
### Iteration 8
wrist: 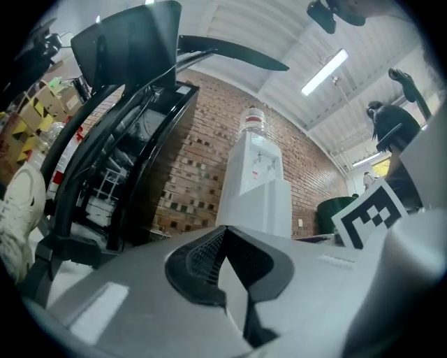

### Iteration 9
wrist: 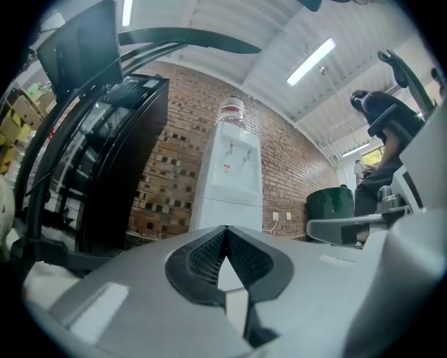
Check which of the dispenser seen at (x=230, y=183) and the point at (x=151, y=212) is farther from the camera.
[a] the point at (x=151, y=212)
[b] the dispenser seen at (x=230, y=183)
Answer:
a
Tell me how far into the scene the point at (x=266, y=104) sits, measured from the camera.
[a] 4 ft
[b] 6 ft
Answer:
b
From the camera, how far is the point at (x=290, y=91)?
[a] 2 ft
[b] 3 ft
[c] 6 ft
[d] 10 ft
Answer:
c
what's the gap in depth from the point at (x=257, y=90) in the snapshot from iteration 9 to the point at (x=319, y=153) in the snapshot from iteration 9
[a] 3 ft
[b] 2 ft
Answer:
a
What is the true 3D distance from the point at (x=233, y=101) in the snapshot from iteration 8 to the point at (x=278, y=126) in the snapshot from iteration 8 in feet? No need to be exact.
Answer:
3 ft
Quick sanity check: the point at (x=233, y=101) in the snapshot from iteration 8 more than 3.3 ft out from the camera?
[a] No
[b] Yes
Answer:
b
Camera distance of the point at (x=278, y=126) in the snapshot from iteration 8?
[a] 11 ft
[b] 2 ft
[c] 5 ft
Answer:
c
